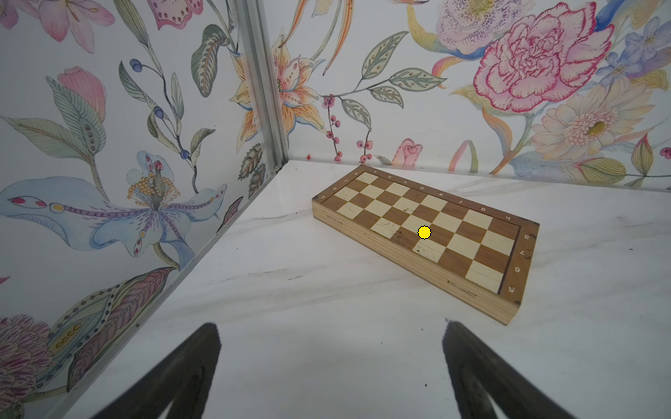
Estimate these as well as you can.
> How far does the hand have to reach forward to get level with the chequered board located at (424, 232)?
I'd say 15.6 cm.
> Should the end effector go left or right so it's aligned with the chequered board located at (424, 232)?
I'd say right.
